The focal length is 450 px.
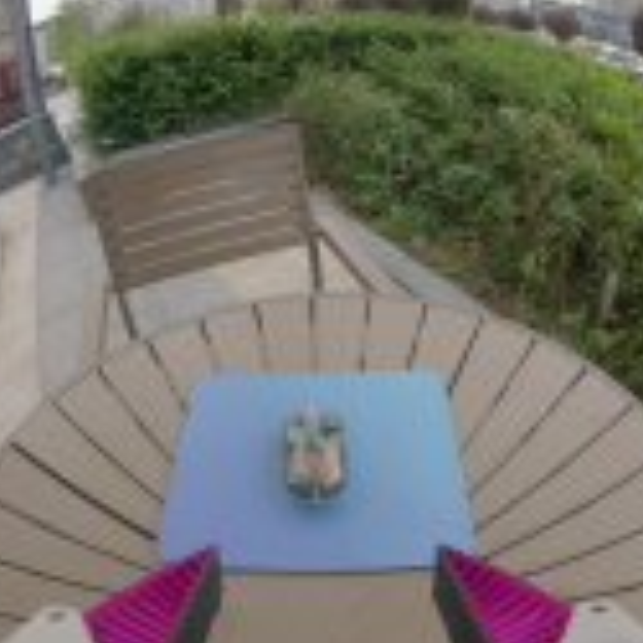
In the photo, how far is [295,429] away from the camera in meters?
0.387

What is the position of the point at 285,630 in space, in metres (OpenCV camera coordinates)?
(-0.028, 0.224, 0.274)

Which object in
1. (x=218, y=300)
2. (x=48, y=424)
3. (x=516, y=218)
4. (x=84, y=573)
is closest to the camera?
(x=84, y=573)

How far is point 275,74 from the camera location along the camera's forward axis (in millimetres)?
3103

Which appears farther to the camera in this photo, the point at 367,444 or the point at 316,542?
the point at 367,444

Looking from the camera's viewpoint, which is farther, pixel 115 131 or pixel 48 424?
pixel 115 131

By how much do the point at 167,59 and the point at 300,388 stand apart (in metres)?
3.198

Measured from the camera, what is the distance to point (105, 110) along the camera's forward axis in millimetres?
2733

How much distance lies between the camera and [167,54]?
2.679 metres

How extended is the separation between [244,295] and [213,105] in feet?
6.421

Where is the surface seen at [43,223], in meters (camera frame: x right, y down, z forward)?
(-2.147, -0.837, 2.967)

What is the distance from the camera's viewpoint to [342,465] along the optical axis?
0.358 m

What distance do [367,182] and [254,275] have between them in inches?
31.52

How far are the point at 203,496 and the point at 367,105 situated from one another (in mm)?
2328

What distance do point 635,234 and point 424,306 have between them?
4.166 feet

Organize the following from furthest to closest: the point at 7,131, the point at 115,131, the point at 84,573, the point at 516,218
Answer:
the point at 7,131
the point at 115,131
the point at 516,218
the point at 84,573

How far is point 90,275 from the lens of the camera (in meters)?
2.226

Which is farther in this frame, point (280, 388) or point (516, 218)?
point (516, 218)

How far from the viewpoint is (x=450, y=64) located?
2554 mm

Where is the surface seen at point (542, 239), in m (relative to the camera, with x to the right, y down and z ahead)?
(0.880, -0.356, 1.641)

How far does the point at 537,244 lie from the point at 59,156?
185.61 inches

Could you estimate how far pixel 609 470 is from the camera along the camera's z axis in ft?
1.171

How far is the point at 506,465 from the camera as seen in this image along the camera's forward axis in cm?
37.5
